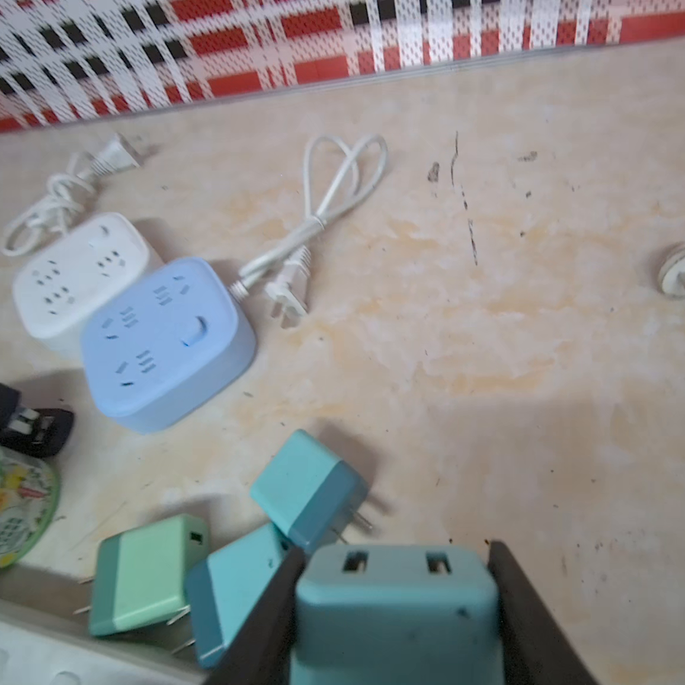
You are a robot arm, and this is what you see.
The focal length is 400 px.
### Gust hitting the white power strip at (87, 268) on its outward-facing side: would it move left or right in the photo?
right

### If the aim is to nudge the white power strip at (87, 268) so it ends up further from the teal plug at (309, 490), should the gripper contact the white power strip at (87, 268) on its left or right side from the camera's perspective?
right

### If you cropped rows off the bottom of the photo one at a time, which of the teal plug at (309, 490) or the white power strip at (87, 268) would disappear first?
the teal plug

